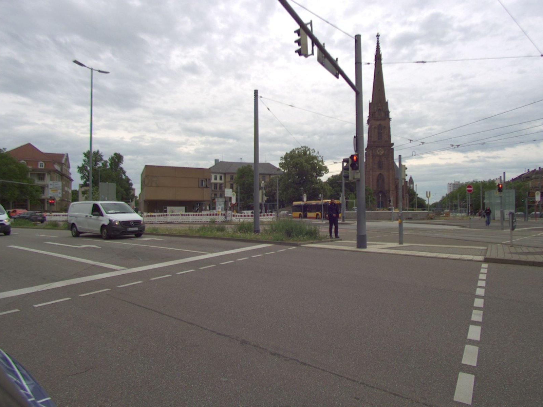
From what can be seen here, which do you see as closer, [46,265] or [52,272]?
[52,272]

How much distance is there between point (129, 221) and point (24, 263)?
8.09m

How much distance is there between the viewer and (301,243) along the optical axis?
492 inches

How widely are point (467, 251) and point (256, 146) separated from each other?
1045 cm

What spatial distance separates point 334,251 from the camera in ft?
33.5

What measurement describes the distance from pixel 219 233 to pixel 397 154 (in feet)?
29.2

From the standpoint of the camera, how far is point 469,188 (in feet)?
82.4

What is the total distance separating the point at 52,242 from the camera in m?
15.7

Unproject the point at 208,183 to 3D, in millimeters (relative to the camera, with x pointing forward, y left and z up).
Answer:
(51341, 9397, 2968)

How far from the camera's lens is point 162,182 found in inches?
1904

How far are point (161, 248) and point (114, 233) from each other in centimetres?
621

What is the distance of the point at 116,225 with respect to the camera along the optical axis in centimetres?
1714

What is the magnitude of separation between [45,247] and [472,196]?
87.9 feet

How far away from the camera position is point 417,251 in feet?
32.5

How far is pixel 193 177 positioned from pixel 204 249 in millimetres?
39678

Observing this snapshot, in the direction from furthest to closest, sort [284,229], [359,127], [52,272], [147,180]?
[147,180] → [284,229] → [359,127] → [52,272]

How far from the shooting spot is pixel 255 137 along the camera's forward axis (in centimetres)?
1678

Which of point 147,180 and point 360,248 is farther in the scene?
point 147,180

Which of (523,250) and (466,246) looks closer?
(523,250)

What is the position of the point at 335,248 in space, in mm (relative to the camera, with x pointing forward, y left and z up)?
(11075, -2109, -1451)

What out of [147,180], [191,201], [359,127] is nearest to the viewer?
[359,127]

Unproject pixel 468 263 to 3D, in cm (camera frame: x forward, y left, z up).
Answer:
(777, -462, -136)

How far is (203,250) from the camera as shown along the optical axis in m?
11.5
